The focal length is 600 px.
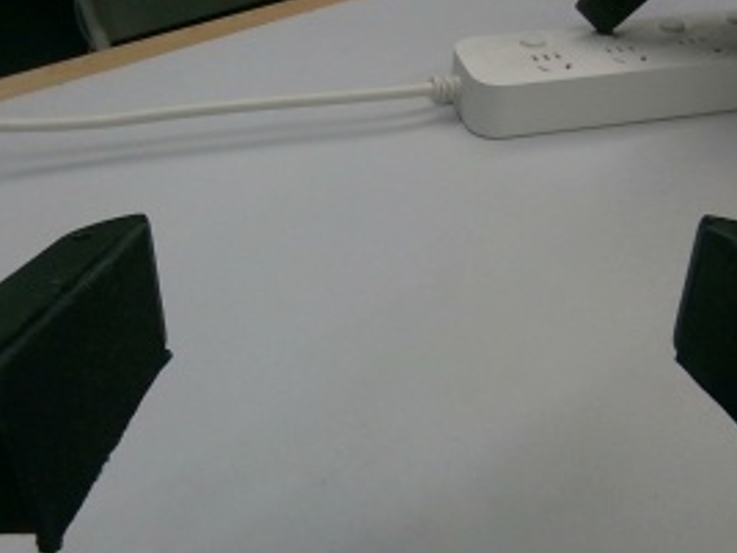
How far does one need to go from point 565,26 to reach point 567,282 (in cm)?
29.0

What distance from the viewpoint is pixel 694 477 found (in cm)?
17.3

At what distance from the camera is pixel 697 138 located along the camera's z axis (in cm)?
31.4

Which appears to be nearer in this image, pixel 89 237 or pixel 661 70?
pixel 89 237

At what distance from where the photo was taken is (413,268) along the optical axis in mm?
252

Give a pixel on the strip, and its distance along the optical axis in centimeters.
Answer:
[644,70], 30.8 centimeters

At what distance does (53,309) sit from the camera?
7.1 centimetres

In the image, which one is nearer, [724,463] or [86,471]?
[86,471]

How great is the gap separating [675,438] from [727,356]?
0.110 m

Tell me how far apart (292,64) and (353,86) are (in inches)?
2.42

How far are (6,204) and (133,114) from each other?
0.272 feet

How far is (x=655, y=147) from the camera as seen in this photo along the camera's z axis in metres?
0.310

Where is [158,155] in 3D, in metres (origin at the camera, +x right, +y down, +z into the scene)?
(-0.119, -0.069, 0.339)

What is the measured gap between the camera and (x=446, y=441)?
18.9 centimetres

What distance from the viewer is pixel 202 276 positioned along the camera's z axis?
25.8 cm

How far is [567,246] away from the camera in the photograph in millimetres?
256

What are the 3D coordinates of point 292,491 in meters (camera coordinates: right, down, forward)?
(-0.023, 0.065, 0.181)

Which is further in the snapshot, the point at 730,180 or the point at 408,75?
the point at 408,75
